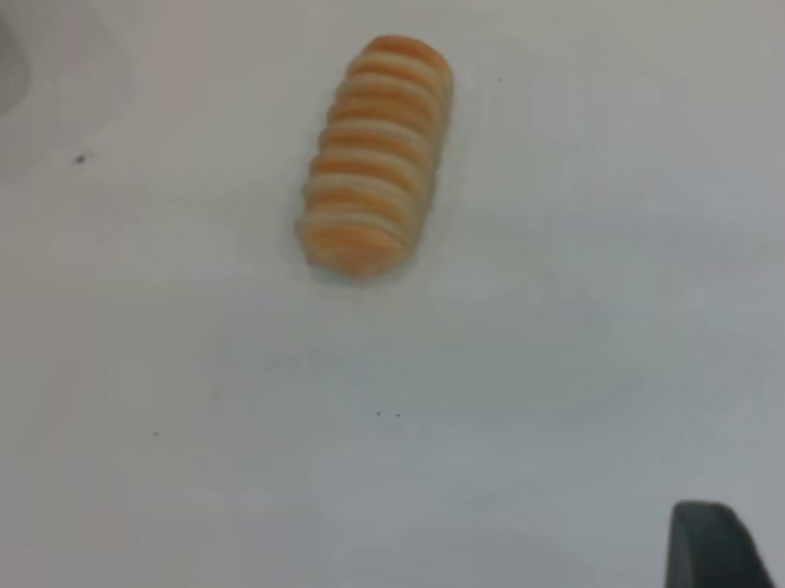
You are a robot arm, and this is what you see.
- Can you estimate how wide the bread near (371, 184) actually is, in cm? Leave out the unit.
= 6.2
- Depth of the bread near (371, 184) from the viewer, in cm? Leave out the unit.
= 44.7
